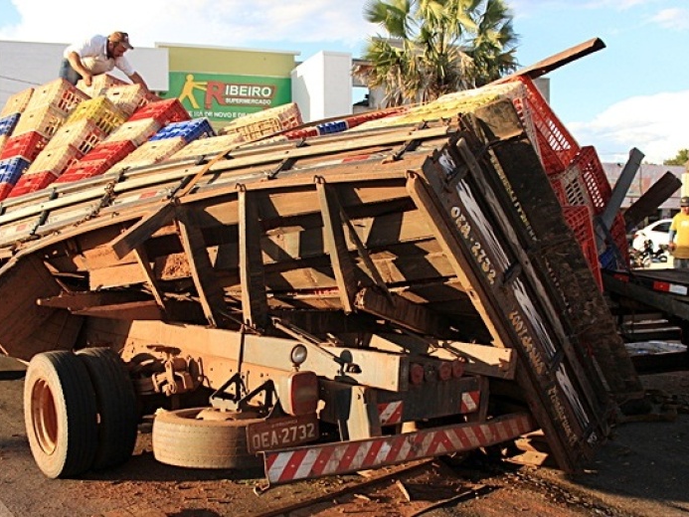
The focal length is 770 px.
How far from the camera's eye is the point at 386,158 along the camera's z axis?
170 inches

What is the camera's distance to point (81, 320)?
679 centimetres

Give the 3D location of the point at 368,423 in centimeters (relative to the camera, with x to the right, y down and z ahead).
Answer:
(13, 90, 424)

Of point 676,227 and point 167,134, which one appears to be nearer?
point 167,134

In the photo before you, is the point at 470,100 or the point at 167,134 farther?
the point at 167,134

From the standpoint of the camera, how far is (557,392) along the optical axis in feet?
16.2

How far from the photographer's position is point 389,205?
4.52m

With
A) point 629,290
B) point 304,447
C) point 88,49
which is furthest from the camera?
point 88,49

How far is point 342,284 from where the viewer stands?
464cm

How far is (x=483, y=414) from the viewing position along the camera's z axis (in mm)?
4794

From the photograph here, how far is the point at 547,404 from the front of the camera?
4872 mm

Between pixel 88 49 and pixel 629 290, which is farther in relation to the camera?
pixel 88 49

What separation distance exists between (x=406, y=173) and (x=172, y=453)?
2083mm

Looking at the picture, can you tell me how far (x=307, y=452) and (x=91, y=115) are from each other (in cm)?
539

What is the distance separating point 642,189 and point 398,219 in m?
21.9

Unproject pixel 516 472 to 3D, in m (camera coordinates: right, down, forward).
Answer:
(1.20, 1.49, 5.39)

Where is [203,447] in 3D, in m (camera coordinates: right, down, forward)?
(-0.80, 1.07, 4.35)

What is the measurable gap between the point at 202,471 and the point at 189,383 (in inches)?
27.5

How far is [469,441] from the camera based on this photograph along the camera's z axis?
4632 mm

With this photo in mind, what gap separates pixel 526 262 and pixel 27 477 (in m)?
3.76

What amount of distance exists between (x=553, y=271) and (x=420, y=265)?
3.10ft

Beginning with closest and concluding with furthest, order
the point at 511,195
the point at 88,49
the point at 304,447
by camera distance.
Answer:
the point at 304,447
the point at 511,195
the point at 88,49

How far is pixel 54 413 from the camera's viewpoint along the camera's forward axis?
5.67 meters
